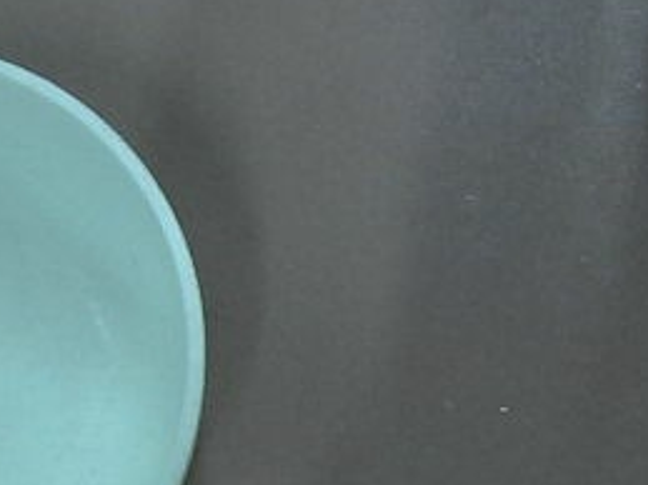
| d(the surface at (441,118), the surface at (441,453)) | 8.3 cm |
| distance camera to the surface at (471,298) | 27.4 cm |
| line length the surface at (601,216) to the surface at (596,226) | 0.3 cm |
| depth at the surface at (163,161) | 29.2 cm |
| line length the surface at (471,298) to the surface at (163,161) | 8.3 cm |
